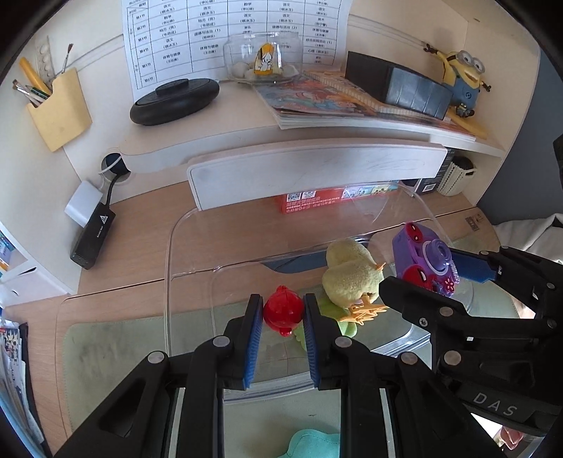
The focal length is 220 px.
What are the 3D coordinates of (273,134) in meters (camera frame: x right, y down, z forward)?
(-0.006, -0.075, 0.133)

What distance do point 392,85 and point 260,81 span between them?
0.130m

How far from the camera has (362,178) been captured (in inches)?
6.53

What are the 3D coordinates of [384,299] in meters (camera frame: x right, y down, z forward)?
(0.060, 0.032, 0.115)

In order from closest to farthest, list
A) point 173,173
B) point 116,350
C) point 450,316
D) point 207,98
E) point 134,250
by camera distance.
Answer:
point 450,316 → point 207,98 → point 116,350 → point 134,250 → point 173,173

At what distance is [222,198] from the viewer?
0.145 meters

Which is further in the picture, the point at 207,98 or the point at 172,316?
the point at 172,316

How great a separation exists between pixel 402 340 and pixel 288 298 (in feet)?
0.573

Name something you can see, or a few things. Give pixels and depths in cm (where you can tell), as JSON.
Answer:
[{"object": "yellow plush chick", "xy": [352, 275], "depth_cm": 18.1}, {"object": "teal plush flower", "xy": [310, 444]}, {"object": "clear plastic container", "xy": [190, 275]}, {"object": "white shelf riser", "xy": [317, 169], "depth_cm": 14.8}, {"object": "black adapter", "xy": [93, 236]}, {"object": "small red toy", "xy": [283, 311], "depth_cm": 10.2}]

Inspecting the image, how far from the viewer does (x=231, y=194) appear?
0.476ft

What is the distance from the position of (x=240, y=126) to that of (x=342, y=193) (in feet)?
0.657

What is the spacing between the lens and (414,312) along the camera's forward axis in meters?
0.089

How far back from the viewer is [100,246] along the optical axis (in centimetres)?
23.8

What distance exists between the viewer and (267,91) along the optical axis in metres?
0.166

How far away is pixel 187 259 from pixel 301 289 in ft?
0.470

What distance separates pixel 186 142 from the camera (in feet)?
0.403

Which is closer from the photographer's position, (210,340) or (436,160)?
(210,340)

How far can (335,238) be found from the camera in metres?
0.275
